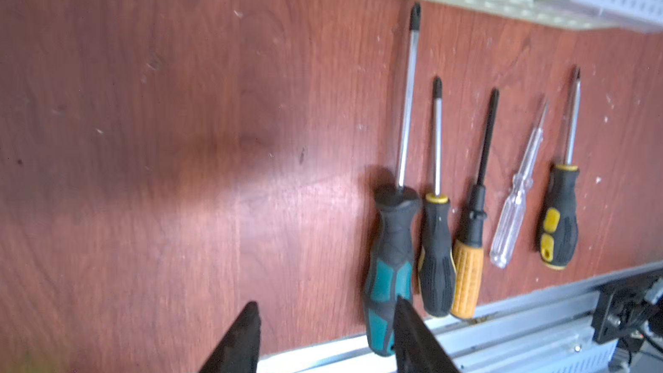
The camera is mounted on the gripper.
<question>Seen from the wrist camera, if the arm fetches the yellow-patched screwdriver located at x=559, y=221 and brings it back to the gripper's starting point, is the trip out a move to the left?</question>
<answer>no</answer>
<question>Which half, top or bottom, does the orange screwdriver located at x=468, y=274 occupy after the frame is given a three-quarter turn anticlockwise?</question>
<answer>bottom</answer>
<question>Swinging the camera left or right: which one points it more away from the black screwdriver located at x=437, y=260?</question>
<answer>left</answer>
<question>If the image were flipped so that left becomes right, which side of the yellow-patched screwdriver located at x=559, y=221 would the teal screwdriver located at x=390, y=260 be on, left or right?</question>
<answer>right</answer>
